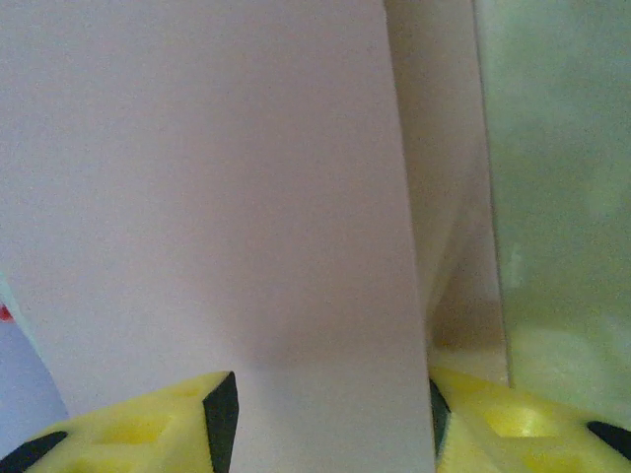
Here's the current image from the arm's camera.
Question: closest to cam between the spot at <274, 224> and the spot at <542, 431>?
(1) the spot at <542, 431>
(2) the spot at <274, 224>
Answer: 1

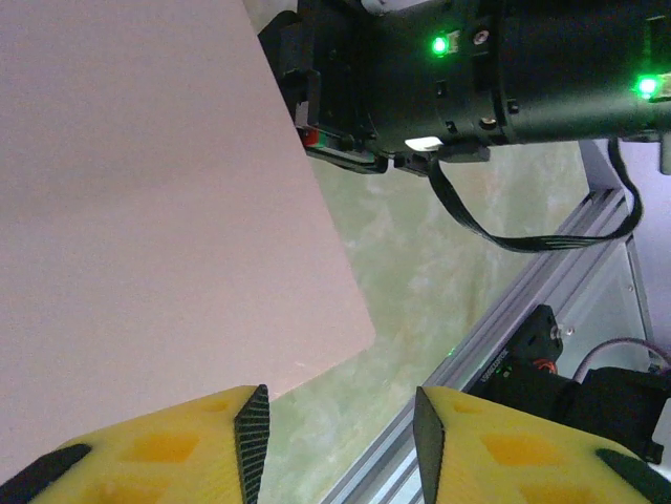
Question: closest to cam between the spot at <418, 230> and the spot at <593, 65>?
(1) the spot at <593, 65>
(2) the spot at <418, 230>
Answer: 1

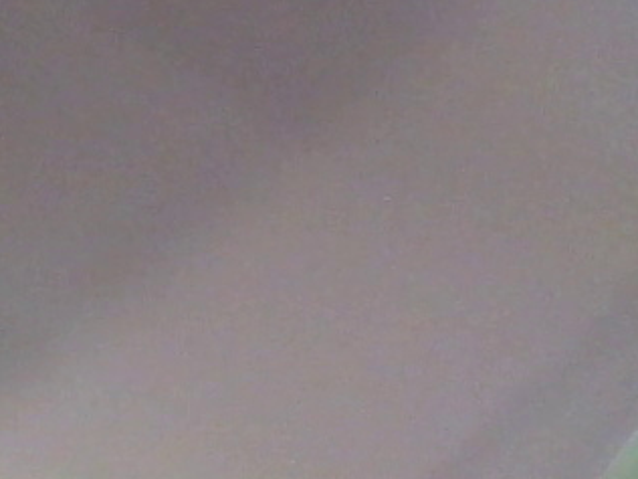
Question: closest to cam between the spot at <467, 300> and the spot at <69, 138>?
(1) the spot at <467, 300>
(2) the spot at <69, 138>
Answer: 2

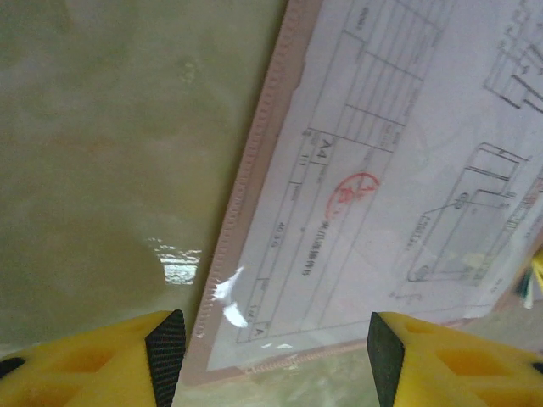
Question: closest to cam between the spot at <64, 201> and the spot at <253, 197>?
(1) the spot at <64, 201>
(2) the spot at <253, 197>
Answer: 1

